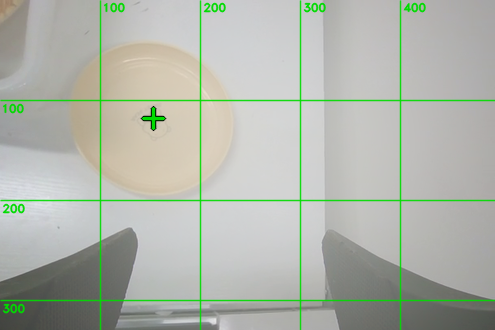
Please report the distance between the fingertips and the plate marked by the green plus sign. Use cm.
30.8 cm
